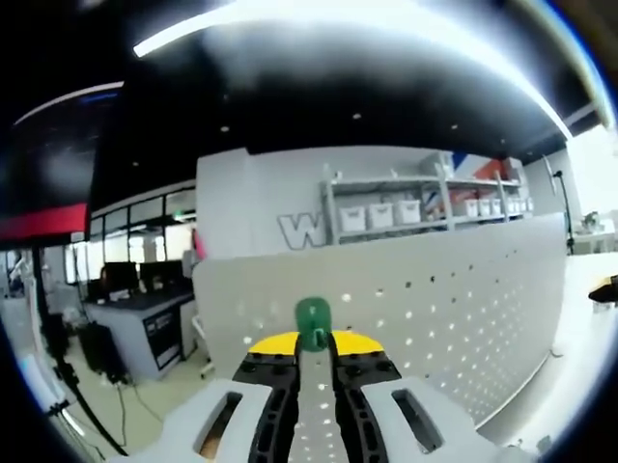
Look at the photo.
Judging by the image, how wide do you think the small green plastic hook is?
2.5 centimeters
